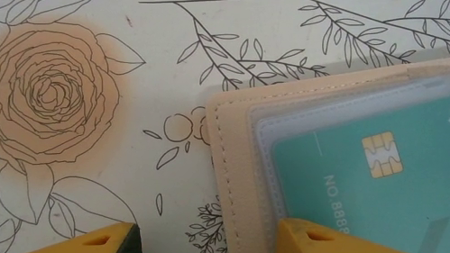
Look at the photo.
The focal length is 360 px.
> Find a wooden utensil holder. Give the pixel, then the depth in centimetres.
not in the image
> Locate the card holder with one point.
(232,161)
